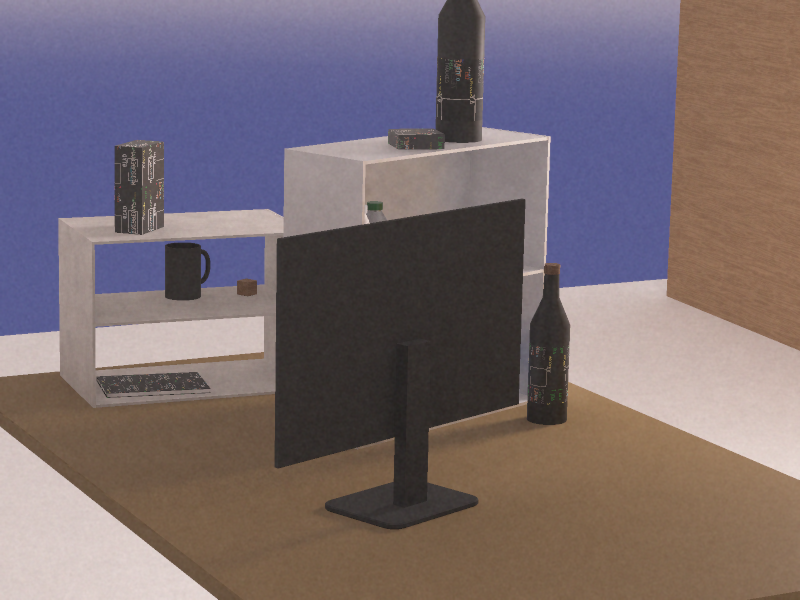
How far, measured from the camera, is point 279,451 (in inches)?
134.51

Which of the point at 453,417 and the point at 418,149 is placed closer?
the point at 453,417

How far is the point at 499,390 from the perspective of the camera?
3794mm

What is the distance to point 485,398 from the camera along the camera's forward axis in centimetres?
377.0

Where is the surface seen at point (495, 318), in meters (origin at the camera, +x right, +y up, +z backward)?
(0.162, -0.031, -3.756)

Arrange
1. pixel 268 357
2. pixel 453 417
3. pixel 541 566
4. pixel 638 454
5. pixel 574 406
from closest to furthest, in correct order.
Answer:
pixel 541 566
pixel 453 417
pixel 638 454
pixel 574 406
pixel 268 357

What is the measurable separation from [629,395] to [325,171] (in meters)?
4.135

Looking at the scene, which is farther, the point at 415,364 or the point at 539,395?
the point at 539,395

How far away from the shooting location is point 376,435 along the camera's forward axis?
11.737 feet

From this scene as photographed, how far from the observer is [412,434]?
3602 mm

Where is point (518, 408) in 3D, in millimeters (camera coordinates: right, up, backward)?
(229, -210, -4299)

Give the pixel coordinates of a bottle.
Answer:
[549,355]

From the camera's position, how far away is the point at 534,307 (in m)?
4.334

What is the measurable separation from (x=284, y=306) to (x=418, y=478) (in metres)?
0.432

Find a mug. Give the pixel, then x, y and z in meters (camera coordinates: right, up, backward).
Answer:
(184, 270), at (-0.429, 0.059, -4.419)

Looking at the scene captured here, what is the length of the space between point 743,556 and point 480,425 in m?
0.840

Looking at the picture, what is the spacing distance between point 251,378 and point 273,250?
272mm

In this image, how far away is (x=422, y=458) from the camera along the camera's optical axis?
363.0 cm

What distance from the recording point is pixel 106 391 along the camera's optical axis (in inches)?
169.37
